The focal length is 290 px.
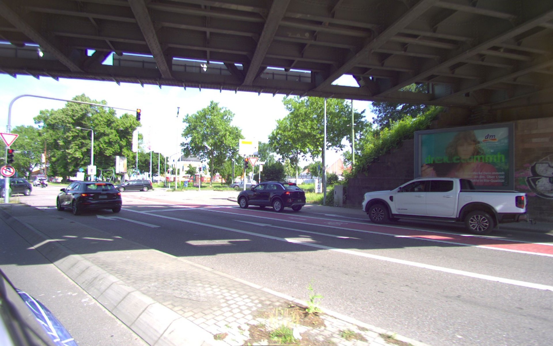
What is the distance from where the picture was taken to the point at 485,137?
12.7 metres

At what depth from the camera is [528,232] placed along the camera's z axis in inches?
378

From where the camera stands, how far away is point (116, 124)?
70703 millimetres

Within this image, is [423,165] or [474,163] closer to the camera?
[474,163]

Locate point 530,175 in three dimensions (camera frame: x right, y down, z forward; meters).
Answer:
(10.66, 0.15, 11.84)

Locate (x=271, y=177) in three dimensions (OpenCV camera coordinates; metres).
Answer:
(-0.12, 1.07, 56.40)

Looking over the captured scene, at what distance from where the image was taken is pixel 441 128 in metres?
13.8

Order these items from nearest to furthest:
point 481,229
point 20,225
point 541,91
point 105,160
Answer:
point 20,225 < point 481,229 < point 541,91 < point 105,160

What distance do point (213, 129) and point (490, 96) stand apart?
36229 mm

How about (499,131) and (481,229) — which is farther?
(499,131)

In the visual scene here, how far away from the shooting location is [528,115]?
13206 mm

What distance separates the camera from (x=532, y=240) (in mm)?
8129

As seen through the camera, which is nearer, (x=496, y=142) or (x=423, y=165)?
(x=496, y=142)

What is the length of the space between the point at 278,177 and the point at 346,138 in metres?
25.8

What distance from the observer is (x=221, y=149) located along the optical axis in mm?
43957

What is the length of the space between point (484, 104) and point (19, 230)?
60.9 ft

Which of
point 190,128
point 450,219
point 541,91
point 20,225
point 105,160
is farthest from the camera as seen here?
point 105,160

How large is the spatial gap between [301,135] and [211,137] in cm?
1932

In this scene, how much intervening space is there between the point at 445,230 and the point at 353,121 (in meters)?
21.2

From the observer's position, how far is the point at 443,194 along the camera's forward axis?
988 cm

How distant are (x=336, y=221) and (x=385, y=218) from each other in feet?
6.14

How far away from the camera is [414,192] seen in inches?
414

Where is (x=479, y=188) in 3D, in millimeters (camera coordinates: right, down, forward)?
(6673, 525, 9256)
